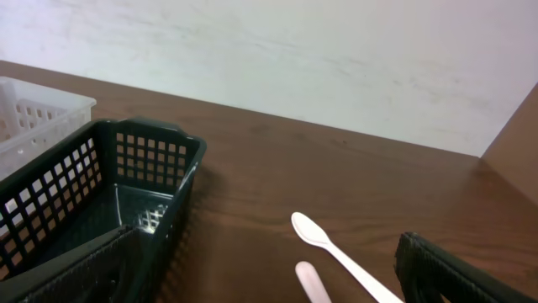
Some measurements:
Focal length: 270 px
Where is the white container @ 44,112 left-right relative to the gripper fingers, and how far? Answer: Left: 268 mm.
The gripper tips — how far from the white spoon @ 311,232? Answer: ~249 mm.
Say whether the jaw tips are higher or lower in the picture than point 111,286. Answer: Higher.
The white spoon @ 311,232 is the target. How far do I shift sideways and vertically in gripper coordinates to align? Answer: Right: 53 mm / down: 156 mm.
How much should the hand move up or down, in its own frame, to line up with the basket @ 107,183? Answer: Down: 98 mm.
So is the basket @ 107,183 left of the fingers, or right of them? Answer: Left.
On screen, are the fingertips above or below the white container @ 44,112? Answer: Below.
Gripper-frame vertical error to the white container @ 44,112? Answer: Down: 22 mm.
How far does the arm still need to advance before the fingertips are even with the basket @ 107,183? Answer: ~202 mm.
